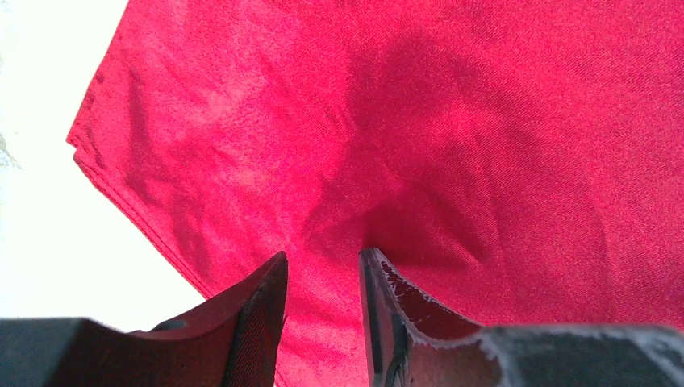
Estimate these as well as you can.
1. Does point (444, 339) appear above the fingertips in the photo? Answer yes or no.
No.
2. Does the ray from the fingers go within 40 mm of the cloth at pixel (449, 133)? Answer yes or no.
No.
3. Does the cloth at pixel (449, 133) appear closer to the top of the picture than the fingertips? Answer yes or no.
Yes.
